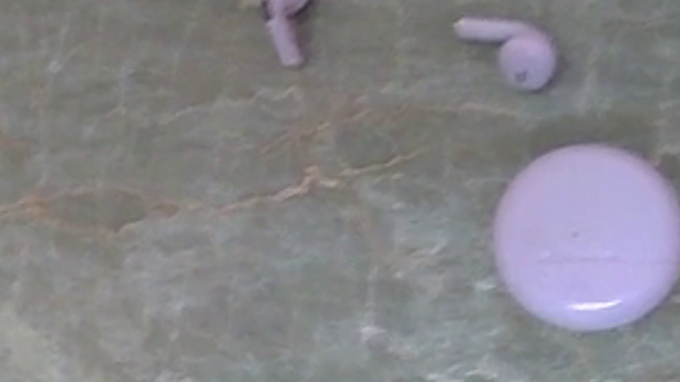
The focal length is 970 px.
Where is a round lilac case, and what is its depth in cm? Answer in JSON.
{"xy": [589, 229], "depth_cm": 25.1}
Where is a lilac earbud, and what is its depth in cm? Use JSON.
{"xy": [529, 58], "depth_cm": 27.2}
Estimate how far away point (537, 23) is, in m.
0.28
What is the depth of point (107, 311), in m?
0.36
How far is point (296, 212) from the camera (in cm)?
32.1
